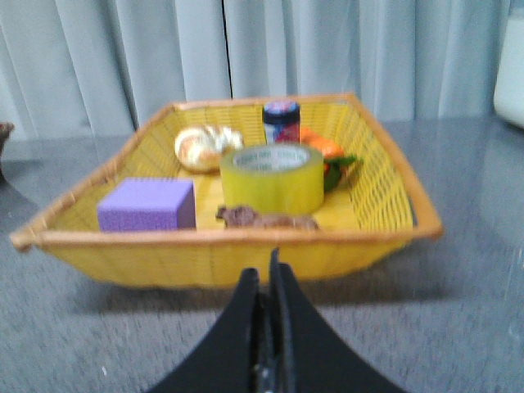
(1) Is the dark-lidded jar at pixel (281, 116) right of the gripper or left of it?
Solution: right
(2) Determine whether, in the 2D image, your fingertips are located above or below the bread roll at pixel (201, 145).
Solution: below
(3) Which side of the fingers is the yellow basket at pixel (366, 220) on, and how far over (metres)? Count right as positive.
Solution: 0.092
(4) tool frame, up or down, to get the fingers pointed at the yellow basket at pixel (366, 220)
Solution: down
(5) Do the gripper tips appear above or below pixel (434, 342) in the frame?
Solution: above
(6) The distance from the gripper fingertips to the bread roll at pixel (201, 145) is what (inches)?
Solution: 16.4
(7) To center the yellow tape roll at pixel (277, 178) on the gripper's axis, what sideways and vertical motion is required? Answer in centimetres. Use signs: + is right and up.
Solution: 1.2, -5.4
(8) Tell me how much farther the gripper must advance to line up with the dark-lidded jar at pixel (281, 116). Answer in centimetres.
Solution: 39.1
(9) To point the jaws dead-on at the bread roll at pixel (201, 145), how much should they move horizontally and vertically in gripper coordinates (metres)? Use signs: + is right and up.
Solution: -0.081, -0.060
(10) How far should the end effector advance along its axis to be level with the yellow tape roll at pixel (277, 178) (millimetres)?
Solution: 260
